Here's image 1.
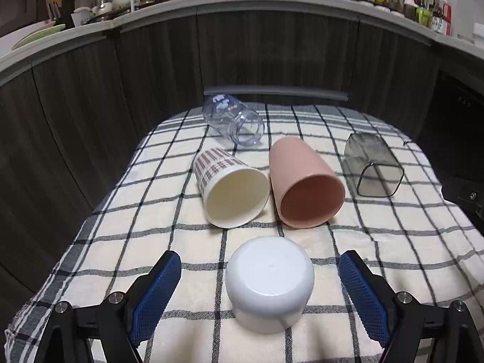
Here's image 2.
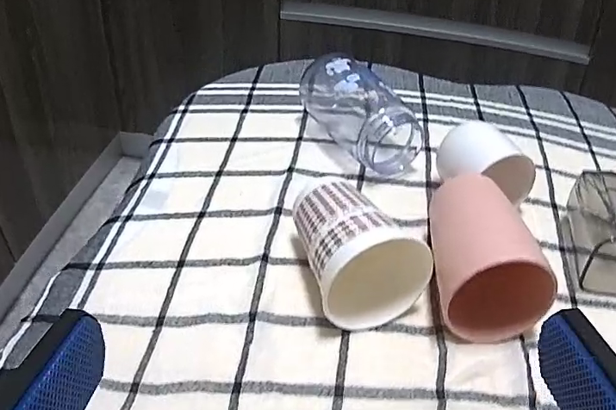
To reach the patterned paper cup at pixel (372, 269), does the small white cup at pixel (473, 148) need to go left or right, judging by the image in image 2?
Left
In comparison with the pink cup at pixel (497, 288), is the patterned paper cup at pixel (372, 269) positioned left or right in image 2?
Left
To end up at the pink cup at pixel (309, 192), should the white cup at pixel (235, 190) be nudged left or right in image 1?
Right
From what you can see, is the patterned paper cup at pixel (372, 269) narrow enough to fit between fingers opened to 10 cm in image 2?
Yes
